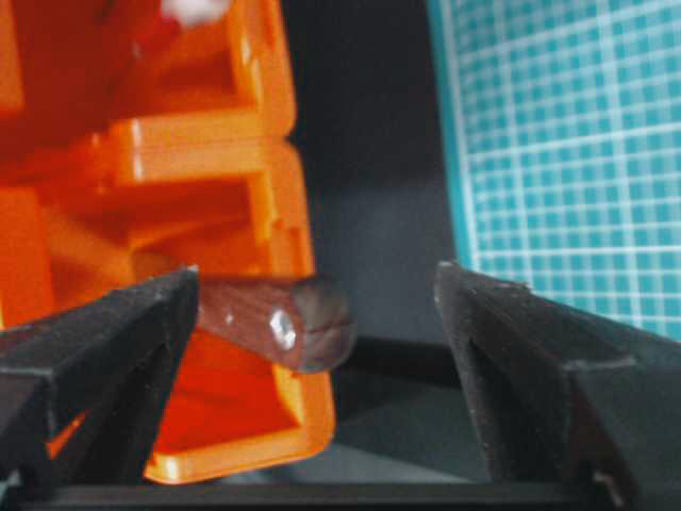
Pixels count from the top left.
[request] Can you tell me which is farther away, the scraper located at (265, 319) or the spot at pixel (607, 390)?
[reply] The scraper located at (265, 319)
[request] Which sits closer to the camera, the spot at pixel (442, 407) or the spot at pixel (17, 93), in this frame?
[reply] The spot at pixel (17, 93)
[request] Compare the spot at pixel (620, 178) with the spot at pixel (265, 353): which one is closer to the camera?
[reply] The spot at pixel (265, 353)
[request] The spot at pixel (602, 54) vs the spot at pixel (102, 458), which is nearer the lens?
[reply] The spot at pixel (102, 458)
[request] Measure the spot at pixel (607, 390) to the scraper located at (265, 319), straight line.
[reply] 12.1 centimeters
[request] For the log: distance between the spot at pixel (442, 407) and the spot at pixel (602, 54)?
[reply] 20.0 centimeters
